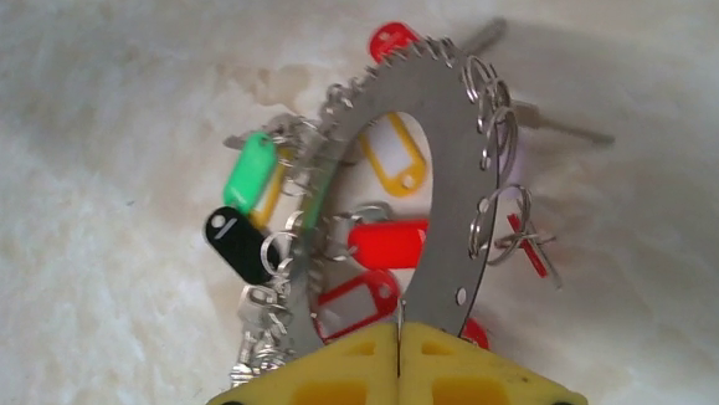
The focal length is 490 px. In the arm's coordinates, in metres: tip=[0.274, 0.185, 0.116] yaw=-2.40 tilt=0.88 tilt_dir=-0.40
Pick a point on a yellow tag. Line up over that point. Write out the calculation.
Yellow tag: at (390, 149)
Spot straight below the gripper: (526, 338)
Error right in the picture ≈ -0.055 m
Error up in the picture ≈ 0.083 m
Picture right, in the arm's axes = (cos(yaw), sin(yaw)) = (cos(-2.40), sin(-2.40)) = (-0.737, -0.675)
Picture up, in the arm's axes = (-sin(yaw), cos(yaw)) = (0.675, -0.737)
Move = error right · picture right + error up · picture up = -0.055 · (-0.737, -0.675) + 0.083 · (0.675, -0.737) = (0.097, -0.024) m
New position = tip + move = (0.274, 0.185) + (0.097, -0.024) = (0.371, 0.161) m
Length of the move = √(0.097² + (-0.024)²) = 0.100 m
Lined up before the move (within 0.02 m)? 0.100 ≥ 0.02, so no
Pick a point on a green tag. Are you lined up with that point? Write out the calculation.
Green tag: at (257, 159)
Spot straight below the gripper: (526, 338)
Error right in the picture ≈ -0.126 m
Error up in the picture ≈ 0.087 m
Picture right, in the arm's axes = (cos(yaw), sin(yaw)) = (cos(-2.40), sin(-2.40)) = (-0.737, -0.675)
Picture up, in the arm's axes = (-sin(yaw), cos(yaw)) = (0.675, -0.737)
Move = error right · picture right + error up · picture up = -0.126 · (-0.737, -0.675) + 0.087 · (0.675, -0.737) = (0.152, 0.021) m
New position = tip + move = (0.274, 0.185) + (0.152, 0.021) = (0.426, 0.206) m
Length of the move = √(0.152² + 0.021²) = 0.153 m
Lined up (within 0.02 m)? 0.153 ≥ 0.02, so no
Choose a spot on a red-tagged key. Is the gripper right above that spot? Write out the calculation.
Red-tagged key: at (388, 245)
Spot straight below the gripper: (526, 338)
Error right in the picture ≈ -0.048 m
Error up in the picture ≈ 0.035 m
Picture right, in the arm's axes = (cos(yaw), sin(yaw)) = (cos(-2.40), sin(-2.40)) = (-0.737, -0.675)
Picture up, in the arm's axes = (-sin(yaw), cos(yaw)) = (0.675, -0.737)
Move = error right · picture right + error up · picture up = -0.048 · (-0.737, -0.675) + 0.035 · (0.675, -0.737) = (0.059, 0.007) m
New position = tip + move = (0.274, 0.185) + (0.059, 0.007) = (0.333, 0.192) m
Length of the move = √(0.059² + 0.007²) = 0.059 m
Lined up (within 0.02 m)? 0.059 ≥ 0.02, so no
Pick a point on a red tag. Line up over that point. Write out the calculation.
Red tag: at (393, 35)
Spot straight below the gripper: (526, 338)
Error right in the picture ≈ -0.051 m
Error up in the picture ≈ 0.141 m
Picture right, in the arm's axes = (cos(yaw), sin(yaw)) = (cos(-2.40), sin(-2.40)) = (-0.737, -0.675)
Picture up, in the arm's axes = (-sin(yaw), cos(yaw)) = (0.675, -0.737)
Move = error right · picture right + error up · picture up = -0.051 · (-0.737, -0.675) + 0.141 · (0.675, -0.737) = (0.133, -0.069) m
New position = tip + move = (0.274, 0.185) + (0.133, -0.069) = (0.407, 0.116) m
Length of the move = √(0.133² + (-0.069)²) = 0.150 m
Lined up before the move (within 0.02 m)? 0.150 ≥ 0.02, so no
